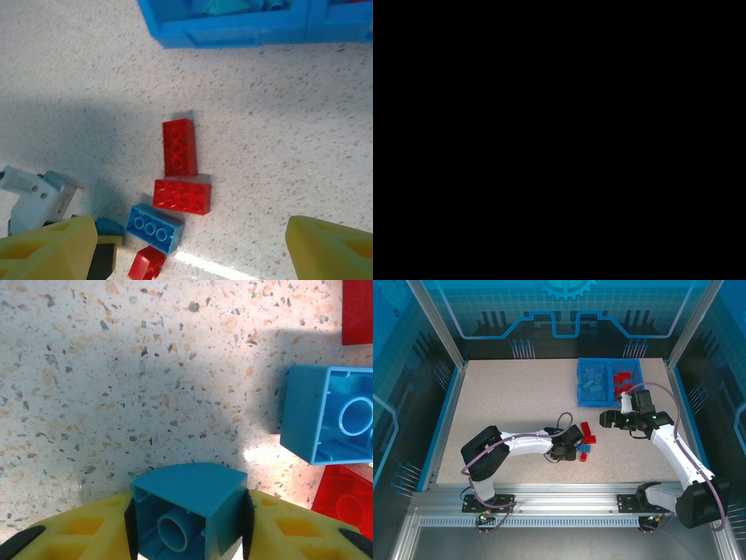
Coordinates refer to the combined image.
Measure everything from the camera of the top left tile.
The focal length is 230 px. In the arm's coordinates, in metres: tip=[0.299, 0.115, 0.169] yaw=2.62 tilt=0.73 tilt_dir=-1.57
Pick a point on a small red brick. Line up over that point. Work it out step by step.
Small red brick: at (146, 264)
Where the gripper would land: (252, 197)
Offset right in the image ≈ -0.110 m
Offset up in the image ≈ -0.071 m
Image right, in the arm's axes = (cos(yaw), sin(yaw)) = (cos(2.62), sin(2.62)) = (-0.867, 0.498)
Image up, in the arm's axes = (-sin(yaw), cos(yaw)) = (-0.498, -0.867)
Move = offset right × image right + offset up × image up = -0.110 × (-0.867, 0.498) + (-0.071) × (-0.498, -0.867) = (0.131, 0.007) m
Goal = tip + move = (0.299, 0.115) + (0.131, 0.007) = (0.430, 0.122) m
Length of the move = √(0.131² + 0.007²) = 0.131 m
Lined up before moving (within 0.02 m)? 0.131 ≥ 0.02, so no
